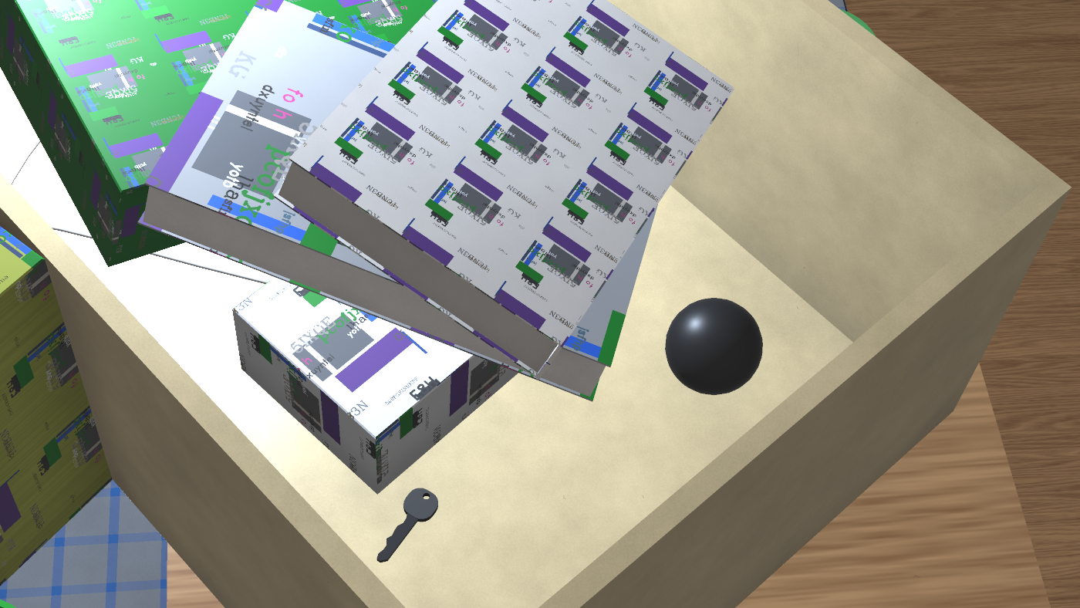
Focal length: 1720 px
In this image, the depth of the surface at 541,247 is roughly 811 mm.
From the key seen at 414,515 to the ball seen at 713,346 it is 194 mm.
In this image, the depth of the key seen at 414,515 is roughly 957 mm.
